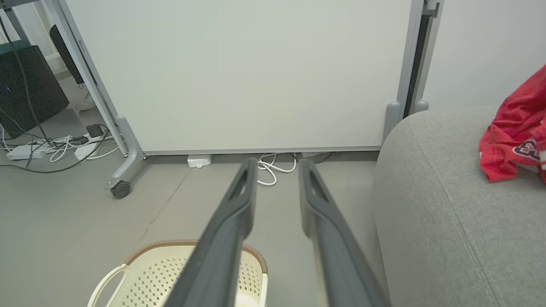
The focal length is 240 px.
How distant is the seat near column 450, row 215 from pixel column 278, row 73? Not visible? Then just say n/a.
Answer: 58.2 centimetres.
Point to the basket. Not visible? Then just say n/a.
Answer: column 162, row 246
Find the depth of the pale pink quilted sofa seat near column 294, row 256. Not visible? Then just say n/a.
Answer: n/a
Estimate the distance from the camera to pixel column 493, row 94.
Answer: 65.5 centimetres.
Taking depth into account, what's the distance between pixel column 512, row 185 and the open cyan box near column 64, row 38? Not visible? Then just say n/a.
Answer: n/a
Estimate how far from the lens pixel column 165, row 55 is.
Answer: 74.1 centimetres.
